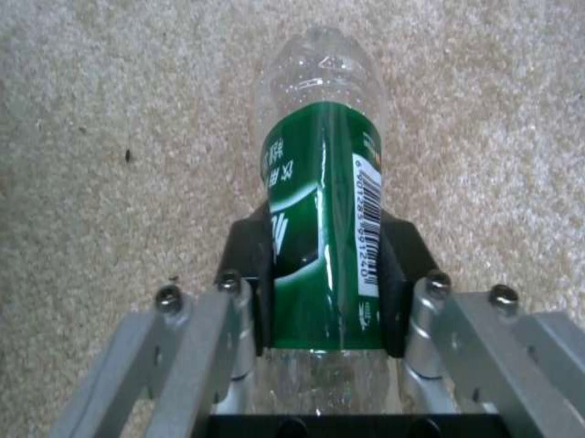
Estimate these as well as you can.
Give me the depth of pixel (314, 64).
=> 12.2cm
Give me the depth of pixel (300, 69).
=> 12.3cm
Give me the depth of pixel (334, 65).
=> 12.1cm
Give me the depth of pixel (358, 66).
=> 12.3cm
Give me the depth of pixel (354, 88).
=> 11.9cm
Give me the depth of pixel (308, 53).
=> 12.5cm
